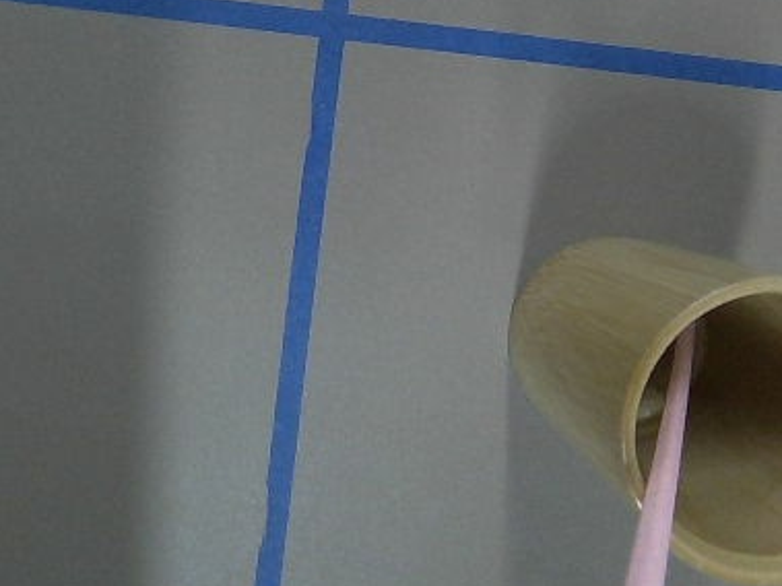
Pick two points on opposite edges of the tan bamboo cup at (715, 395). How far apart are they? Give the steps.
Physical size ≈ 7.6 cm
Edges: (677, 554), (746, 271)
Apparent size = √((746 - 677)² + (554 - 271)²) = 291 px
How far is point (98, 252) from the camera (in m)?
0.365
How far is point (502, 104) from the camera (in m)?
0.368
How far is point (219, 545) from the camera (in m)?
0.372
